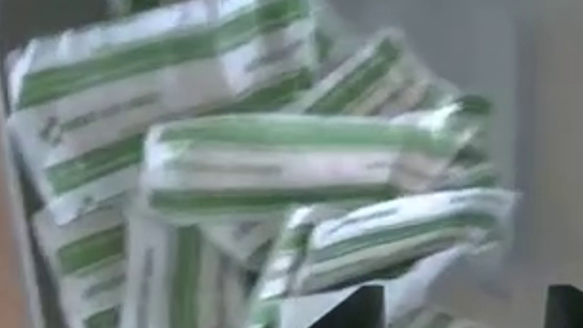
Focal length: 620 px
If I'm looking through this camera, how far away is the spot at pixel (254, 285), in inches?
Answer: Somewhere near 6.8 inches.
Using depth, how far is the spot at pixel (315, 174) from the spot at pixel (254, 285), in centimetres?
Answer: Roughly 3.7 centimetres.
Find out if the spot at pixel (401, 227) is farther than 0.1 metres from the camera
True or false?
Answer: True.
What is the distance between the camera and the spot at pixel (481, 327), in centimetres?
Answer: It's roughly 20.9 centimetres from the lens.
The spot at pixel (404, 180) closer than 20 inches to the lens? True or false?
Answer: True.
